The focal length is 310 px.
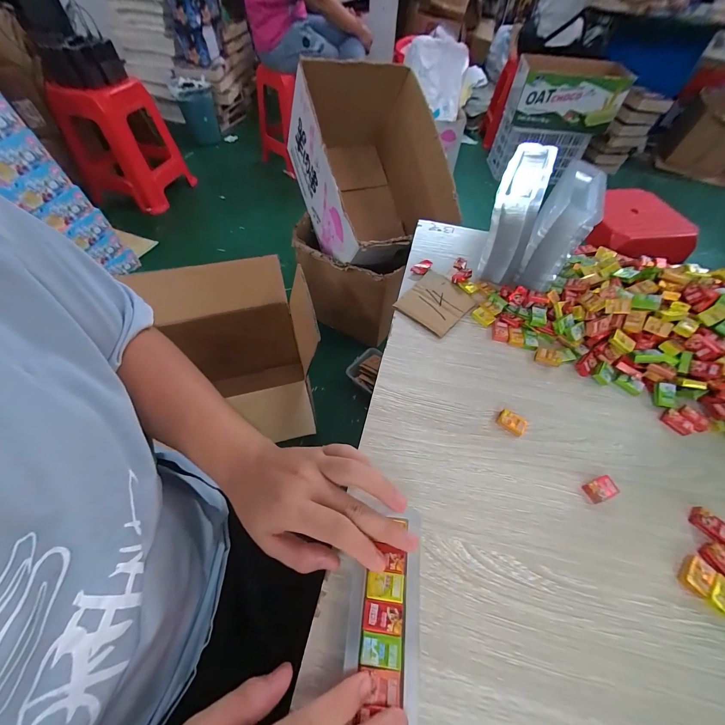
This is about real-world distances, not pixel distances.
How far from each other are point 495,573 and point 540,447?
0.127m

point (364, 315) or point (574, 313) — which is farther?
point (364, 315)

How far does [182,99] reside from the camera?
79.86 inches

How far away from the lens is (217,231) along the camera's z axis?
1921 millimetres

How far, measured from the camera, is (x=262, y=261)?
2.773 feet

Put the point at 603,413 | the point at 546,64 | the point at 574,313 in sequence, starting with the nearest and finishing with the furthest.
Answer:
the point at 603,413, the point at 574,313, the point at 546,64

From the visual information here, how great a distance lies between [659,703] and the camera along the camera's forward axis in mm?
211

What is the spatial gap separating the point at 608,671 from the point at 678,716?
44 mm

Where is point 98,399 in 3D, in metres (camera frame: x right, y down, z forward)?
(-0.211, 0.029, 0.248)

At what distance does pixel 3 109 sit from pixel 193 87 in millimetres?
1452

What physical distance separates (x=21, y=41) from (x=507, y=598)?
2.368 metres

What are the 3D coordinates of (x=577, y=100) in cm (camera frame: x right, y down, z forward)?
(109.6, -133.4, 158.9)

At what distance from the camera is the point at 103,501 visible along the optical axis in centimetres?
22.0

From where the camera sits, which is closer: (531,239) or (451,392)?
(451,392)

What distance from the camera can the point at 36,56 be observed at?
1.317m

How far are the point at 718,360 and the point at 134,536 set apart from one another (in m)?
0.578

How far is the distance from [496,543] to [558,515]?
6.7 centimetres

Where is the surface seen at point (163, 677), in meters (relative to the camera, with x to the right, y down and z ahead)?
(-0.176, 0.279, 0.276)

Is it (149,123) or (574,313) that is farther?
(149,123)

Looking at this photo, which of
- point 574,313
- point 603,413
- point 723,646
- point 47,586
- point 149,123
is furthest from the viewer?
point 149,123

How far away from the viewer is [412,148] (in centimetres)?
106.3

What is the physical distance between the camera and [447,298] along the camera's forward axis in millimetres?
421

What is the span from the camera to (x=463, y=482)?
11.36 inches
